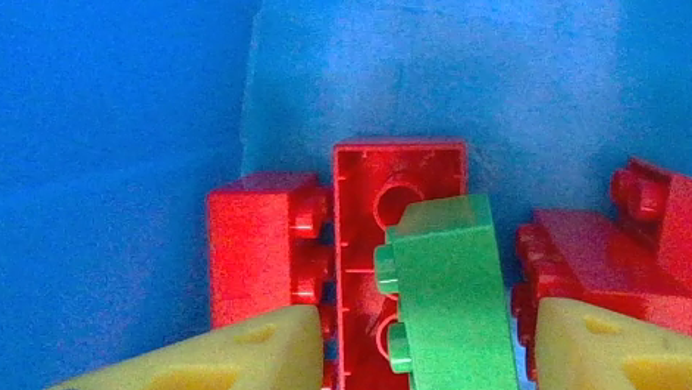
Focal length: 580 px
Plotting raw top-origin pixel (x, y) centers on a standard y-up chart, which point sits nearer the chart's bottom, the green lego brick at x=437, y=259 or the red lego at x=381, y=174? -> The red lego
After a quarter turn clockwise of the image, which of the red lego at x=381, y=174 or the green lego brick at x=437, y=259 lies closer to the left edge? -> The green lego brick
